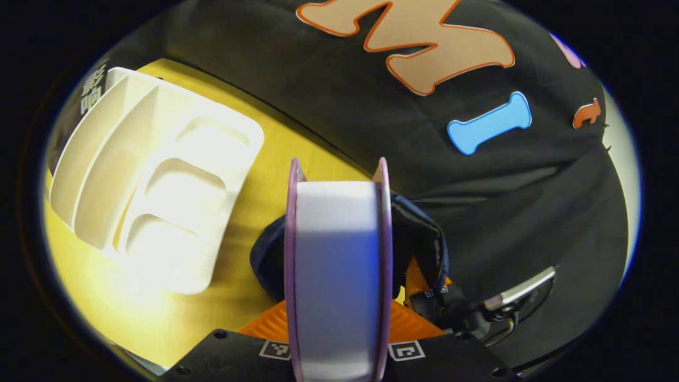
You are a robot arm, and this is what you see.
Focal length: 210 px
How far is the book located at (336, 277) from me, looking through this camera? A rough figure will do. 0.07 metres
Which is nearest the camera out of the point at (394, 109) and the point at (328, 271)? the point at (328, 271)
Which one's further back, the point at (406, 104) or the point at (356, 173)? the point at (356, 173)
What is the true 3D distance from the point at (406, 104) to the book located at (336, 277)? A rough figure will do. 0.46 metres
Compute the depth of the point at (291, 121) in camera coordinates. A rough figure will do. 0.56 metres
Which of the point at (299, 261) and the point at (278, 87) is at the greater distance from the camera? the point at (278, 87)
